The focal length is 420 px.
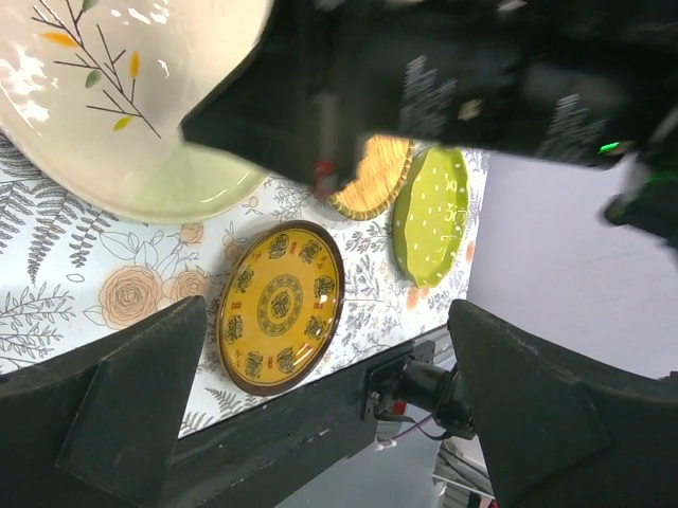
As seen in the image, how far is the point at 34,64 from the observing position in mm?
194

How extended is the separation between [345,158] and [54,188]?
154 mm

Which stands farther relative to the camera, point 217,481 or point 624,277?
point 624,277

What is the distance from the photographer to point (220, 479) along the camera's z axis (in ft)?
1.14

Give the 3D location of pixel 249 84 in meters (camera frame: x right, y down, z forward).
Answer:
(-0.036, -0.077, 0.182)

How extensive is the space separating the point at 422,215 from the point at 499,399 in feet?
1.48

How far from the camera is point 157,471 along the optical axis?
10.9 centimetres

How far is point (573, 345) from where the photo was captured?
71.3 cm

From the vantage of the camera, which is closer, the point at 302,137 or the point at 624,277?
the point at 302,137

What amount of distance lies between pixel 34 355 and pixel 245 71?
18.4cm

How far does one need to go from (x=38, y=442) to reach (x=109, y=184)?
0.631 feet

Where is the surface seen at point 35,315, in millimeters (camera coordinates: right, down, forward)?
(-155, 30, 216)

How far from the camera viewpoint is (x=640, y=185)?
142 mm

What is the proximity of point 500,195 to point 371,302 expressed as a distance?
1.365 ft

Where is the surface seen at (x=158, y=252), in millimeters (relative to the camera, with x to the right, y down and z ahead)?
(-110, -4, 266)

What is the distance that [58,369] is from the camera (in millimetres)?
81

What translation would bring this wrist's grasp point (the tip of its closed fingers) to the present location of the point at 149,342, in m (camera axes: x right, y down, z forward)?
(-0.044, 0.003, -0.045)

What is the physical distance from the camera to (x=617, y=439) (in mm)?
62

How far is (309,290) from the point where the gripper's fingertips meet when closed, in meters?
0.24

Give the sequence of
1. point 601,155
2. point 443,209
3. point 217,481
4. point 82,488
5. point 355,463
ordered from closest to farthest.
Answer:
point 82,488 → point 601,155 → point 217,481 → point 355,463 → point 443,209

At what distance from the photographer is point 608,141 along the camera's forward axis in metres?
0.15

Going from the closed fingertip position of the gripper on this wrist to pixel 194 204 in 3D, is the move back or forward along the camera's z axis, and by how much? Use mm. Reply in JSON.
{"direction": "forward", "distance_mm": 121}

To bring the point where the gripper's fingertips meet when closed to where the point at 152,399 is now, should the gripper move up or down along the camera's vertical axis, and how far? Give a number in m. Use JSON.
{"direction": "down", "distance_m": 0.018}

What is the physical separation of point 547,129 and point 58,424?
169 mm

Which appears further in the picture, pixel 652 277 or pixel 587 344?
pixel 587 344

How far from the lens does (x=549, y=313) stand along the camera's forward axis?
73.2 centimetres

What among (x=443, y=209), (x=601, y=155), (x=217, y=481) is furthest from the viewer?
(x=443, y=209)
